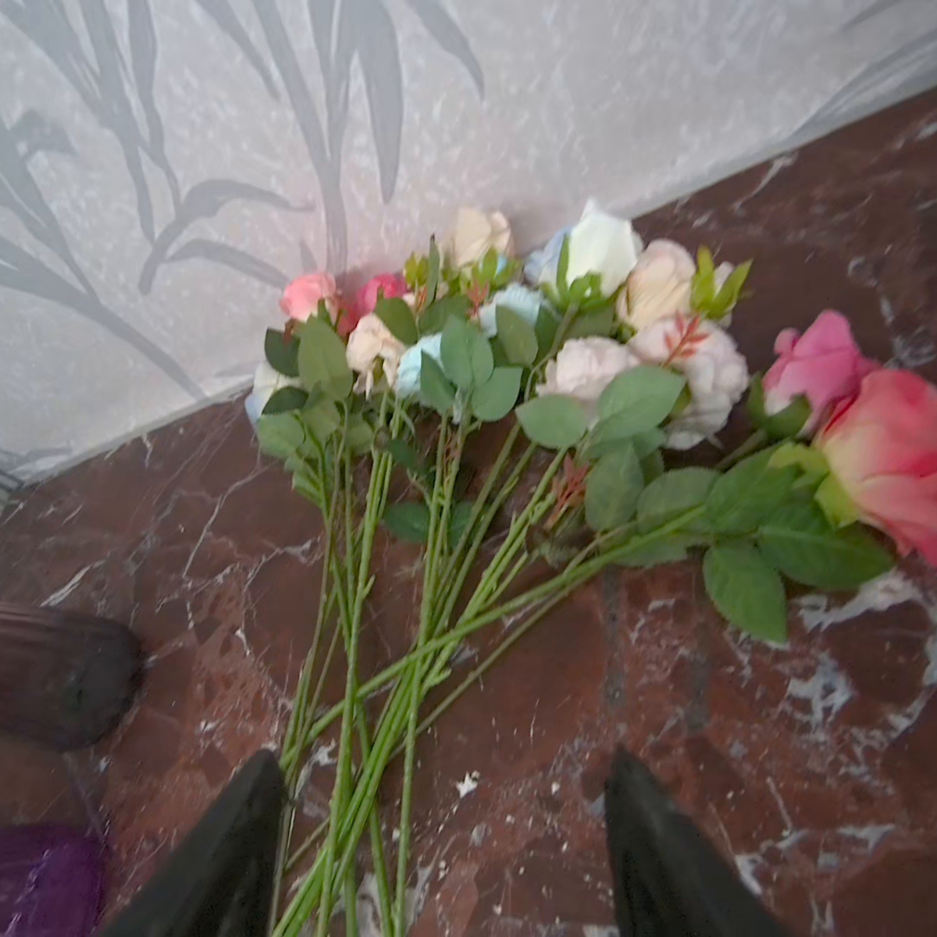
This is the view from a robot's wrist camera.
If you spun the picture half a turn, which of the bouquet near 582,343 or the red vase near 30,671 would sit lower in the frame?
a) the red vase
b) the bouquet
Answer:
b
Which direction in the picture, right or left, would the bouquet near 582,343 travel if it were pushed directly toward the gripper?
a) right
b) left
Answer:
b
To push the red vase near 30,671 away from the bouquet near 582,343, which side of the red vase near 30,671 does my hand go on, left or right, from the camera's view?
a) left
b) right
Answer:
b
